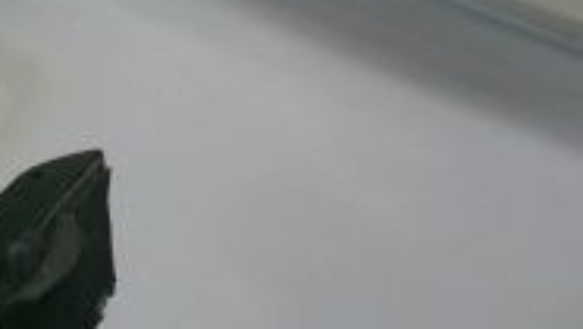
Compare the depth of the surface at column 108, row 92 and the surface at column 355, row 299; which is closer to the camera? The surface at column 355, row 299.
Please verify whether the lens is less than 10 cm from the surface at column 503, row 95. No.
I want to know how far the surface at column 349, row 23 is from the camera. 30 cm.
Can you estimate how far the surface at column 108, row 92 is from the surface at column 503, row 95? 17 cm.
